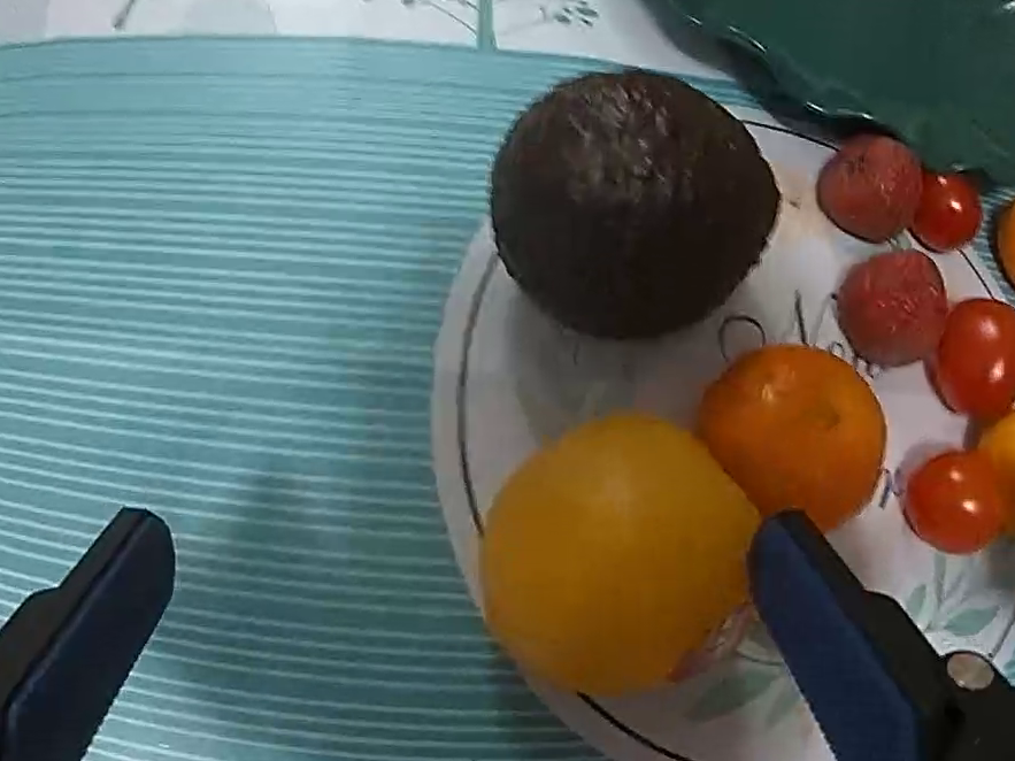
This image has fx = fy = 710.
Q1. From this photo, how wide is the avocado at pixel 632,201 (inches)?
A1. Approximately 2 inches.

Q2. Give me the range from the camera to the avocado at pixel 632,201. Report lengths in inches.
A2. Approximately 5 inches.

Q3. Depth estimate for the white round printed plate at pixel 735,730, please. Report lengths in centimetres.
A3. Approximately 14 centimetres.

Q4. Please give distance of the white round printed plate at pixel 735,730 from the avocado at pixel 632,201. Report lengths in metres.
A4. Approximately 0.12 metres.

